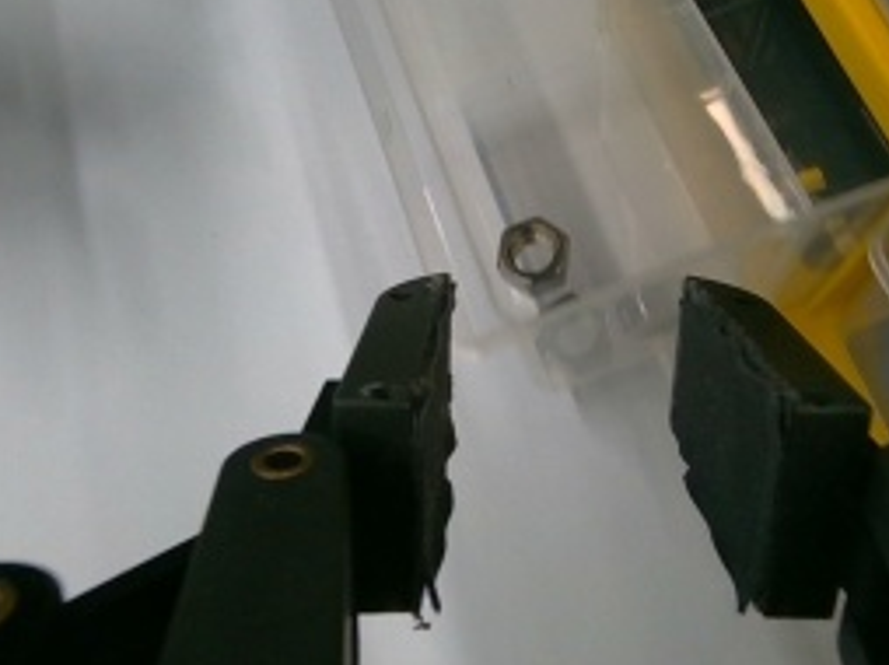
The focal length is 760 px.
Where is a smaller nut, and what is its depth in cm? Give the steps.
Position in the image: (533, 239)
Opposite edges: (529, 291), (537, 218)
Size in the image = √((537 - 529)² + (291 - 218)²) = 73 px
Real size ≈ 2.6 cm
Distance from the camera = focal length × real size / size in the image = 760 × 2.6 / 73 = 27.1 cm
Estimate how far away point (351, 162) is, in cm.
28.9
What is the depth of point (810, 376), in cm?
7.7
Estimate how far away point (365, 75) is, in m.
0.185
